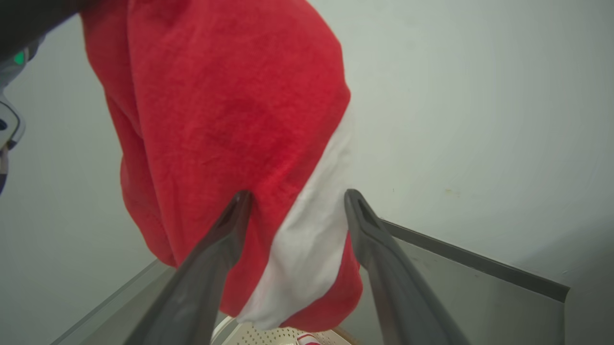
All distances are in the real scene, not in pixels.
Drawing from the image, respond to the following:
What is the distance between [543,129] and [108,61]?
1.686 feet

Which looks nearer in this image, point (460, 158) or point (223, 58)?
point (223, 58)

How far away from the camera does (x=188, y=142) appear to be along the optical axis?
4.29 inches

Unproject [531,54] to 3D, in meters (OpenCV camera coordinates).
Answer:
(0.316, -0.166, 0.311)

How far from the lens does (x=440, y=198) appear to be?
0.526 metres

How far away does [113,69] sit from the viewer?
9.4 cm

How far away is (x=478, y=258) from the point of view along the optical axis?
53.6 centimetres

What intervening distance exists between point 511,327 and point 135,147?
0.692 m

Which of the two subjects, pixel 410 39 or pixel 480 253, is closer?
pixel 410 39

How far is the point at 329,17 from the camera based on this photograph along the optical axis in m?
0.471

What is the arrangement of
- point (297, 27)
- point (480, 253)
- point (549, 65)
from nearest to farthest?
point (297, 27) → point (549, 65) → point (480, 253)

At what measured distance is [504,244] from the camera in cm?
48.0

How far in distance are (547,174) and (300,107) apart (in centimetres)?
48.1

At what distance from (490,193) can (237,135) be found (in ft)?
1.709

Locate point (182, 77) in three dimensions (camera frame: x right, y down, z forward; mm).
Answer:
(-54, -41, 101)

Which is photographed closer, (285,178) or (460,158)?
(285,178)

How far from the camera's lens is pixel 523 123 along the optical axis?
0.358m

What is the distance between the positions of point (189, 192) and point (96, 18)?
0.262 ft

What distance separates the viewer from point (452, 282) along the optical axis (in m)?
0.544

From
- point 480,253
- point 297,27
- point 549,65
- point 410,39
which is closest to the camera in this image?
point 297,27

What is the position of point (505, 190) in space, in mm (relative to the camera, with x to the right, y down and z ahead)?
(373, 35, 427)

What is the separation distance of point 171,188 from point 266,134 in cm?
5.4

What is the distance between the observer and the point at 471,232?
1.701ft
